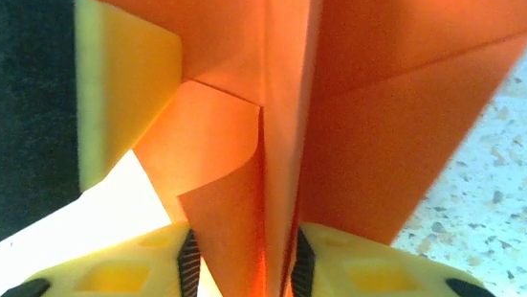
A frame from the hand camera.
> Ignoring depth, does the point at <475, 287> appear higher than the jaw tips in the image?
no
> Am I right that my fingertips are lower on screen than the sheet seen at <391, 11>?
yes
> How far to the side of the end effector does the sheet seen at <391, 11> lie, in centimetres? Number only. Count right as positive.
3.4
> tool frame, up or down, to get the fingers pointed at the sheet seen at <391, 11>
up
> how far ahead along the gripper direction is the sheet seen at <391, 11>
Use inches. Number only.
0.7
